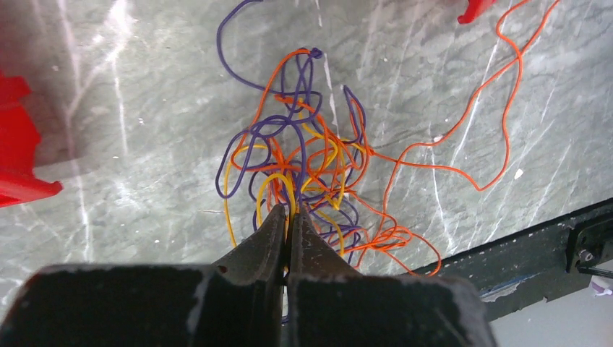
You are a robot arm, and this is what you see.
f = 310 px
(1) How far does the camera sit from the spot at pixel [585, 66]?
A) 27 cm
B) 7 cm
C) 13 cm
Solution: A) 27 cm
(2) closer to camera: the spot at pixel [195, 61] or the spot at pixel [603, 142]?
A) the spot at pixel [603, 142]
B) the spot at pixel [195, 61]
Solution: B) the spot at pixel [195, 61]
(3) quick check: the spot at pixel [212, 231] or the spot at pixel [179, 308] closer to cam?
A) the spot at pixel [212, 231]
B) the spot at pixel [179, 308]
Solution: B) the spot at pixel [179, 308]
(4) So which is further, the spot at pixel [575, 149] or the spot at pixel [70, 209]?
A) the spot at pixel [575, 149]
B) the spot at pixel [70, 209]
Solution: A) the spot at pixel [575, 149]
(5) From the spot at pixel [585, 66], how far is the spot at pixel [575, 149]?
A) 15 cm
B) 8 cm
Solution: B) 8 cm
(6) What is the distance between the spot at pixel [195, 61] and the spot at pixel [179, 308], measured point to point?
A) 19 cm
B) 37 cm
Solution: A) 19 cm
